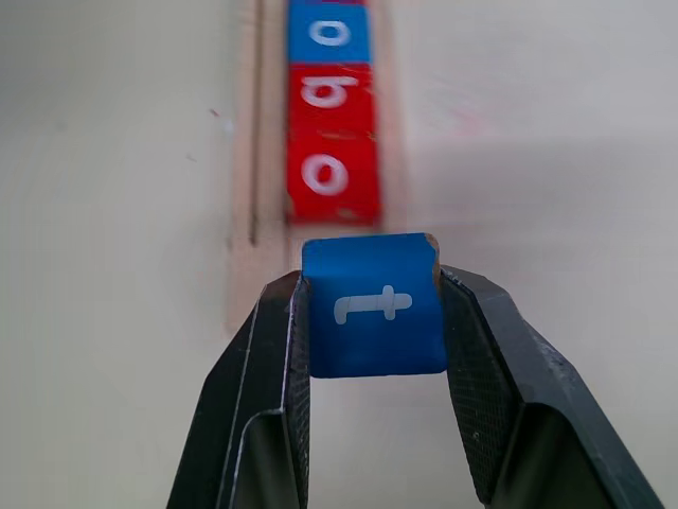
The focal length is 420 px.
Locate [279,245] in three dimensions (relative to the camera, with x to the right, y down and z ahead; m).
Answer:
(-0.017, -0.003, 0.128)

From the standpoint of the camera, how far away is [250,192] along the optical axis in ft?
0.439

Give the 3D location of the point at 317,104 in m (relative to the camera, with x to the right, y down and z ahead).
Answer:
(-0.005, -0.050, 0.139)

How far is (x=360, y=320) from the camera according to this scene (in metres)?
0.093

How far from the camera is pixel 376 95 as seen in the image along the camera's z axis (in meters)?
0.145

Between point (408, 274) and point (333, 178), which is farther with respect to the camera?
point (333, 178)

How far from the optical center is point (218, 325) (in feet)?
0.403

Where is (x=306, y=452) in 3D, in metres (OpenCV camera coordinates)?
(-0.005, 0.034, 0.073)

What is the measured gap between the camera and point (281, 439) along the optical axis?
0.060m

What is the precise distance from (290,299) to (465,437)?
42mm

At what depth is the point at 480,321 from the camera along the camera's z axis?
7.1cm

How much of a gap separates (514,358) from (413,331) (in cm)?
3.1

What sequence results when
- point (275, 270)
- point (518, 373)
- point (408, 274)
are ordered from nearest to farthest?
1. point (518, 373)
2. point (408, 274)
3. point (275, 270)

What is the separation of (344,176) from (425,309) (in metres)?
0.056

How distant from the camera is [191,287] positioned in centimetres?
12.6

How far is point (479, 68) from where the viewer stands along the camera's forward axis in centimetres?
15.3

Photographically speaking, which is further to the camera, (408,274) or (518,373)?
(408,274)

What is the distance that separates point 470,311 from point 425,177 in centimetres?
7.3

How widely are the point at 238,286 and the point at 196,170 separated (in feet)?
0.140

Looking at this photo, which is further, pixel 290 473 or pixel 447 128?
pixel 447 128

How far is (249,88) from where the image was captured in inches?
5.71

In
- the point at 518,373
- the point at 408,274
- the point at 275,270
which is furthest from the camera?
the point at 275,270

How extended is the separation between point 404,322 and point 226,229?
0.067 meters
